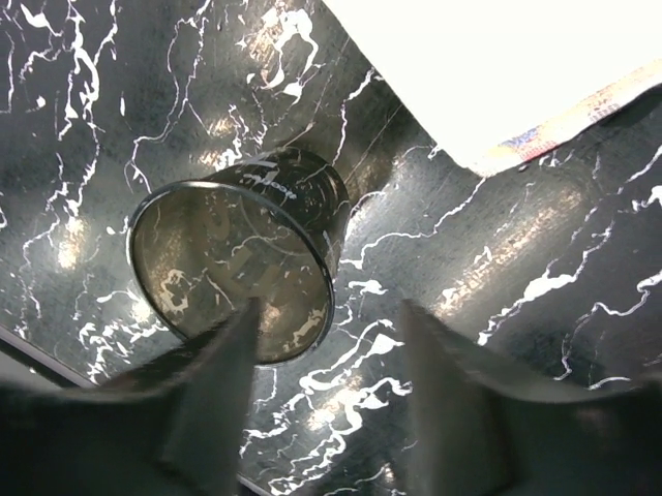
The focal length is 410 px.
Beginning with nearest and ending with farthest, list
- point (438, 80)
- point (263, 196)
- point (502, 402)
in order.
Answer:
point (502, 402), point (263, 196), point (438, 80)

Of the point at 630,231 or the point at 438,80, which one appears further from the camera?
the point at 630,231

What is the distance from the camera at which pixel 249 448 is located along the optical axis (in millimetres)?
391

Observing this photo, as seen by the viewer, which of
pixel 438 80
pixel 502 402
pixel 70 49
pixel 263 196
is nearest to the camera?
pixel 502 402

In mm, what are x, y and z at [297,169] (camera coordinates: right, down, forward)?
(-16, -36, 176)

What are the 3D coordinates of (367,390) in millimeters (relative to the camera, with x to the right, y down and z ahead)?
(25, 105, 308)

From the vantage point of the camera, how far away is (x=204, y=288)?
0.291 metres

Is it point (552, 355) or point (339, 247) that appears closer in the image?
point (339, 247)

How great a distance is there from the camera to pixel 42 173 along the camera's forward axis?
0.917 feet

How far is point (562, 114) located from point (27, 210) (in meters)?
0.352

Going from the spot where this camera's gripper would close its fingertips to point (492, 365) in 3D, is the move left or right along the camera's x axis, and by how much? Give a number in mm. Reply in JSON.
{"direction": "right", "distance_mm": 35}

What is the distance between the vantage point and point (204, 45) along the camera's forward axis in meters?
0.208

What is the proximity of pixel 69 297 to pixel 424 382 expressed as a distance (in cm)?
34.1

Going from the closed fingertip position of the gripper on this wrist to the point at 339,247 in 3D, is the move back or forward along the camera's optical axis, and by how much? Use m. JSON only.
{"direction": "forward", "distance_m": 0.025}

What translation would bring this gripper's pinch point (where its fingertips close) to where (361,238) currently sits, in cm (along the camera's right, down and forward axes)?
(1.8, -2.8, 9.4)

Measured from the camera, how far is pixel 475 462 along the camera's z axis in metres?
0.073

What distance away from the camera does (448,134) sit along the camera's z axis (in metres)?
0.186

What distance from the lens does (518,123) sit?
0.544 feet

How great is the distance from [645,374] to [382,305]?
16.3cm

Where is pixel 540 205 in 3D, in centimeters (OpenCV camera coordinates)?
(10.6, -2.4, 20.7)

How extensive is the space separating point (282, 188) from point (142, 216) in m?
0.054

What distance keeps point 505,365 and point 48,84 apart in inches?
11.46

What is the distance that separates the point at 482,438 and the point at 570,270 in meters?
0.185

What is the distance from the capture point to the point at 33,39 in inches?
9.08

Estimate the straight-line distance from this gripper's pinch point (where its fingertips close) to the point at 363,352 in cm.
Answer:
15.2

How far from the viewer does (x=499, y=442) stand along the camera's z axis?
62mm

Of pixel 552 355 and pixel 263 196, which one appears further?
pixel 552 355
